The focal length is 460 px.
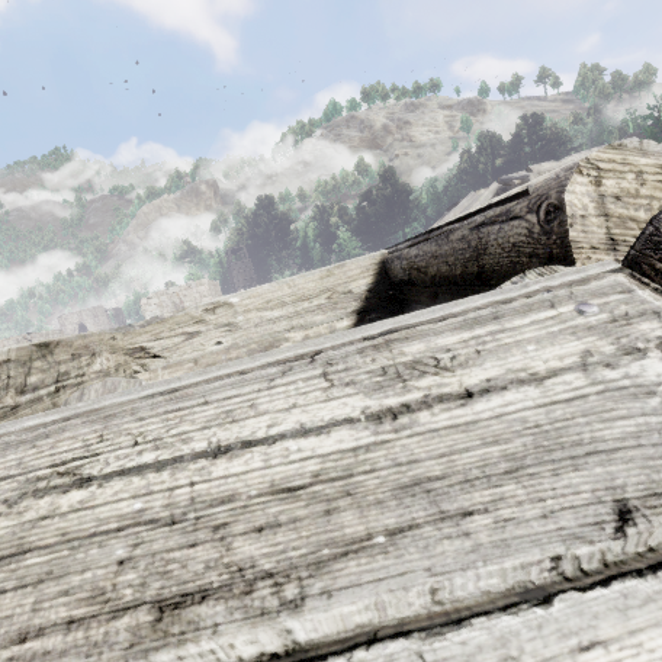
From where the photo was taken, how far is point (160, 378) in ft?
11.2

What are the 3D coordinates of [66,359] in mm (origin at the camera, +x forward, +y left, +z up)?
(2536, 1507, -161)

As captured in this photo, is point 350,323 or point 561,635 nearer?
point 561,635

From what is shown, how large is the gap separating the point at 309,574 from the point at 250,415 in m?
0.34

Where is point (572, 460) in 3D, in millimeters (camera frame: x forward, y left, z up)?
(705, -350, -190)

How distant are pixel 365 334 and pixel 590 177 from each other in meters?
0.74

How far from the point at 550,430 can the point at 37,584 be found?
2.72 ft

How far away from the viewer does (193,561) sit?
2.21 ft

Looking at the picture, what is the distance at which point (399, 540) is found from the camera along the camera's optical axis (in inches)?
25.6

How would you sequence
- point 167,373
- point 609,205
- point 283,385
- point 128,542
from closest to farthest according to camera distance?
point 128,542, point 283,385, point 609,205, point 167,373

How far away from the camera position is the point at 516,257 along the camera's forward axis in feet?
5.11

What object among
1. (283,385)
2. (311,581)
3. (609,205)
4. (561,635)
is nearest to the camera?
(561,635)

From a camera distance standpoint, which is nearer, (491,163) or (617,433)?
(617,433)

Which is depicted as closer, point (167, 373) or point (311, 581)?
point (311, 581)

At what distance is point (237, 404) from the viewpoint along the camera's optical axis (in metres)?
0.93

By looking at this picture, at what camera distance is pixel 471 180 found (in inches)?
2984

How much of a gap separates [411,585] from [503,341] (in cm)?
51

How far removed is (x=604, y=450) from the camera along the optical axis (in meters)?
0.71

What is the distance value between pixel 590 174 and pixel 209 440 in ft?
3.77

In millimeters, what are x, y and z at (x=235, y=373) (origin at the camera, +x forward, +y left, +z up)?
(1014, 213, -95)

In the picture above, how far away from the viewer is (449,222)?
6.90 ft

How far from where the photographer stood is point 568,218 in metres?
1.25

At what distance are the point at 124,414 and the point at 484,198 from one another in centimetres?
2228
